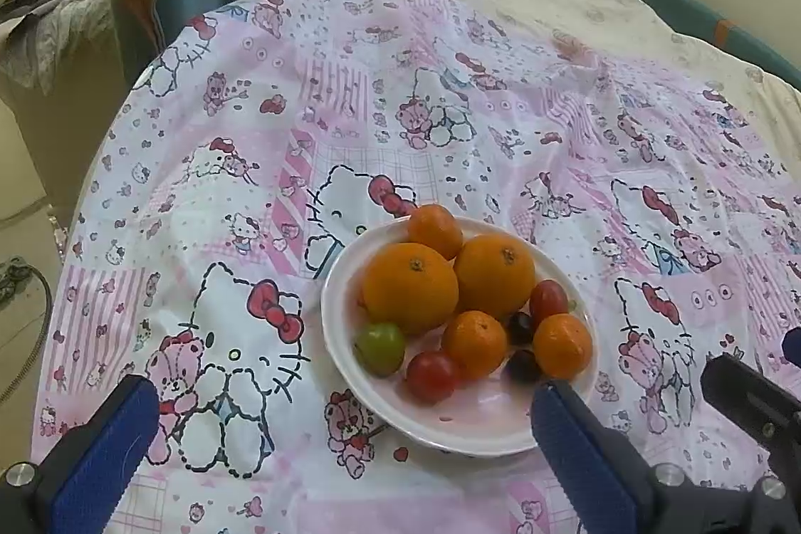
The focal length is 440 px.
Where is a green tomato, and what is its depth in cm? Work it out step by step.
Location: (381, 348)
Opposite edges: (380, 323), (380, 378)
Span in the image = 378 - 323 = 55 px
Actual span ≈ 3.4 cm
Distance = focal length × actual span / span in the image = 440 × 3.4 / 55 = 27.2 cm
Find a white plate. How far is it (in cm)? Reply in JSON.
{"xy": [456, 436], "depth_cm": 23.1}
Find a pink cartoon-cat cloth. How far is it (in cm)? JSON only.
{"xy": [213, 197], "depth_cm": 32.8}
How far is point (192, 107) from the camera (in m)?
0.403
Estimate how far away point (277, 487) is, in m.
0.207
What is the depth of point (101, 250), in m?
0.317
